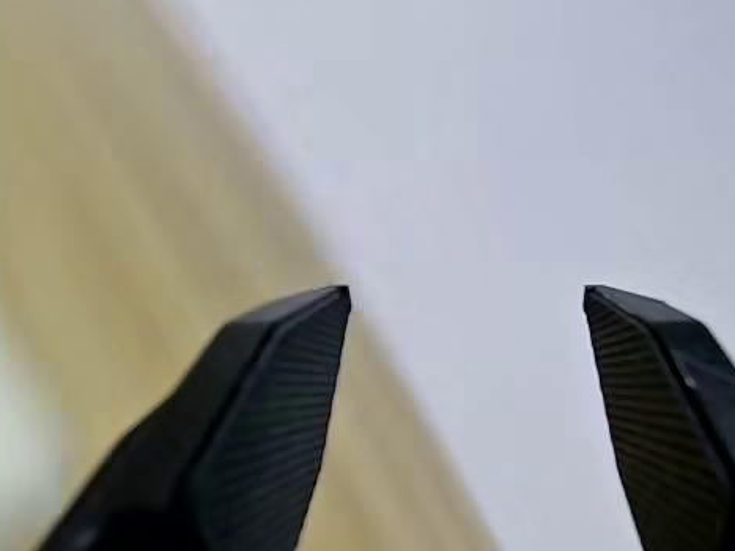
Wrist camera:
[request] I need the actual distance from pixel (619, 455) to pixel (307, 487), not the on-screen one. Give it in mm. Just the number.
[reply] 53
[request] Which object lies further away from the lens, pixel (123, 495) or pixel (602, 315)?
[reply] pixel (602, 315)
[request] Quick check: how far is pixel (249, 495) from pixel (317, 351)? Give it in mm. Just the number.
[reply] 25
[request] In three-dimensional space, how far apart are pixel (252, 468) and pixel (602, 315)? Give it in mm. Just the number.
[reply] 63
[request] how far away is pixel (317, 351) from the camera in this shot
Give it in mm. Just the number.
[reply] 85
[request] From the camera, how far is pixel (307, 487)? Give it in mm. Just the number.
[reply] 82
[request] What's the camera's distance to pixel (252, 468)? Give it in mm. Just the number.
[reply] 66
